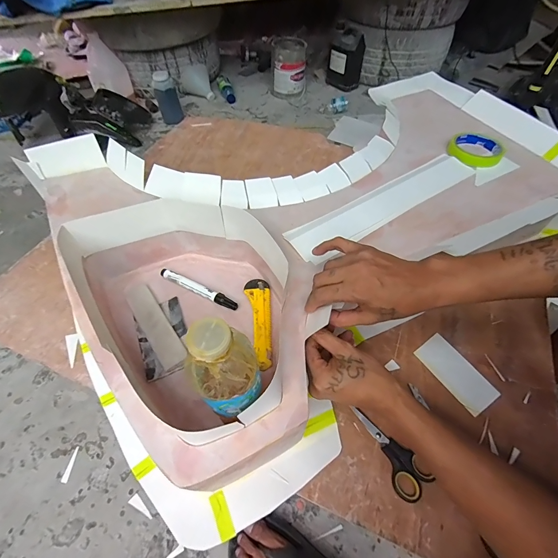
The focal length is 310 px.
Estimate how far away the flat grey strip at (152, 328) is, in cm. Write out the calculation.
Opposite edges: (133, 286), (179, 367)
Physical size across the view ~ 13.8 cm
Size in the image = sqrt((179 - 133)**2 + (367 - 286)**2) = 93 px
Distance from the camera = focal length * physical size / size in the image = 310 * 13.8 / 93 = 46.0 cm
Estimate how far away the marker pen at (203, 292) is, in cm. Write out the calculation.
Opposite edges: (161, 271), (237, 307)
Physical size across the view ~ 13.4 cm
Size in the image = sqrt((237 - 161)**2 + (307 - 271)**2) = 84 px
Distance from the camera = focal length * physical size / size in the image = 310 * 13.4 / 84 = 49.5 cm
